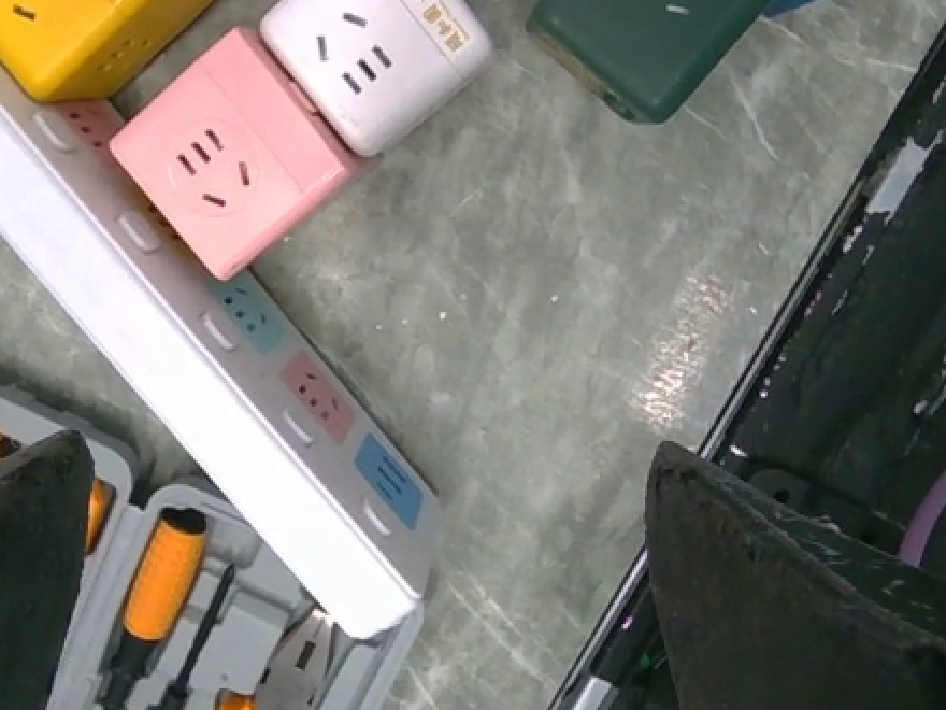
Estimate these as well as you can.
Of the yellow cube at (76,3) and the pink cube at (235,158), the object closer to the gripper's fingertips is the pink cube.
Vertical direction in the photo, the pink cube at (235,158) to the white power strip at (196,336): down.
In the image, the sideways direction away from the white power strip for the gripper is right.
